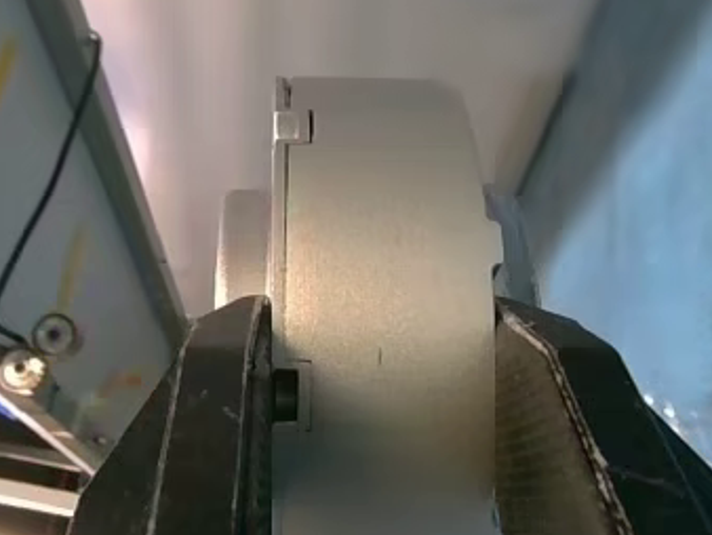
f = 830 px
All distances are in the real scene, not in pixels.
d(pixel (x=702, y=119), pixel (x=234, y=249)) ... 37.5 cm.
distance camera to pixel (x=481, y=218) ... 10.0 cm.
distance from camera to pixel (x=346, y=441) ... 9.2 cm.
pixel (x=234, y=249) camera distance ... 11.2 cm.
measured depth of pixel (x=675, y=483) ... 6.9 cm.
